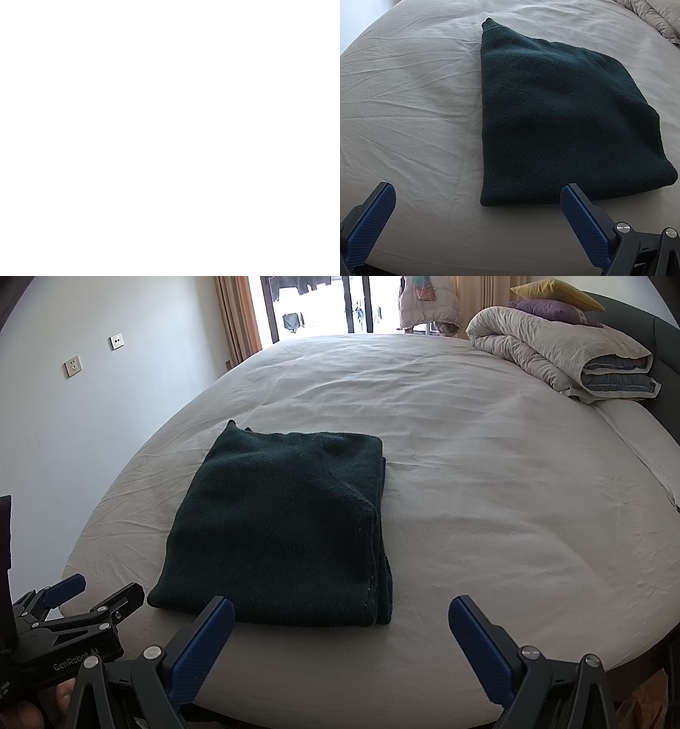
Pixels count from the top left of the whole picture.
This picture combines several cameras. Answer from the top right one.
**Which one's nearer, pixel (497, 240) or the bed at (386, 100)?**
pixel (497, 240)

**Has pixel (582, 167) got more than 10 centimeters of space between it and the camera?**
yes

